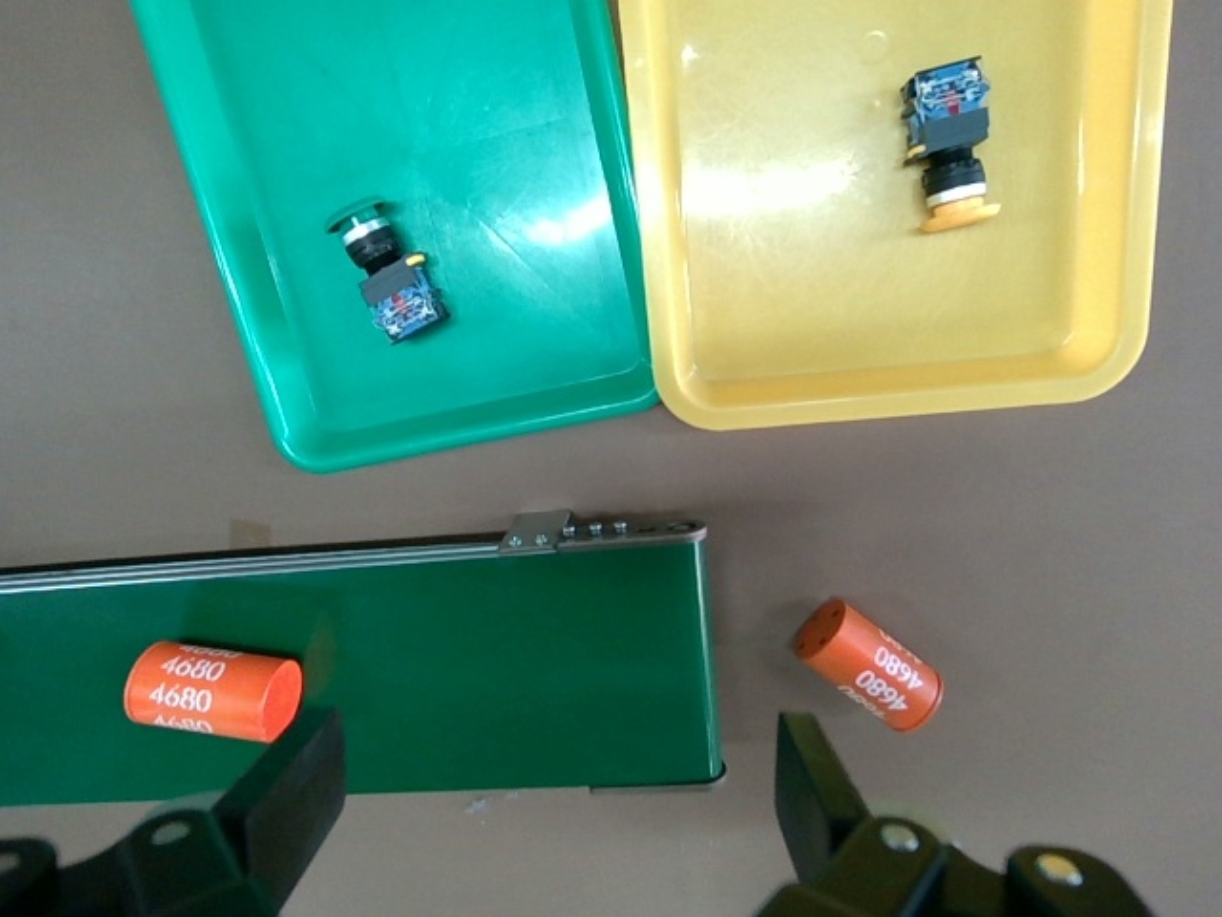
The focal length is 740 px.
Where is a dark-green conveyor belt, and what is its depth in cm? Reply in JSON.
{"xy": [476, 650], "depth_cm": 42.6}
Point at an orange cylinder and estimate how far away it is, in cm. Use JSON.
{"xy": [212, 692], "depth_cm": 41.9}
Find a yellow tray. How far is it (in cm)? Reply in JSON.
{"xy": [800, 285], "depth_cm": 42.5}
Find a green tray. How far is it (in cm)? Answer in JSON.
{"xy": [476, 115], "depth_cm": 41.8}
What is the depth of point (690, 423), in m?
0.42
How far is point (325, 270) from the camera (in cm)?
44.9
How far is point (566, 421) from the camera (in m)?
0.44
